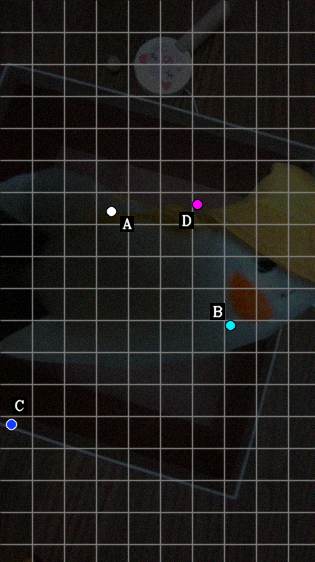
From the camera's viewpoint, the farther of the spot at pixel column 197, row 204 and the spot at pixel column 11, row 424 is the spot at pixel column 197, row 204.
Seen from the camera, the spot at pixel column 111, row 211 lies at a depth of 8.8 cm.
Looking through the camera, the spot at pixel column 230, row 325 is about 9.5 cm away.
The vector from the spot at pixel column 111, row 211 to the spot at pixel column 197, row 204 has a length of 18.5 cm.
